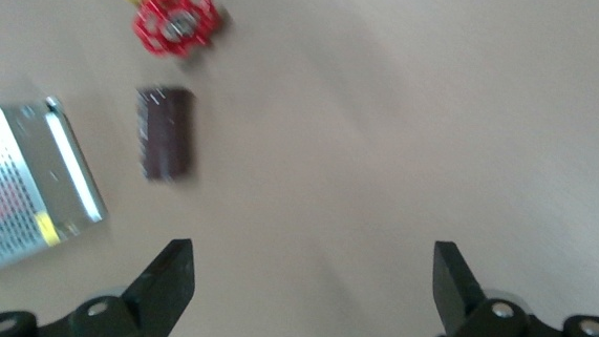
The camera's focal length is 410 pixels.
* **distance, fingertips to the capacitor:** 153 mm
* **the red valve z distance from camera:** 242 mm
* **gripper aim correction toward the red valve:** 88 mm left, 105 mm up
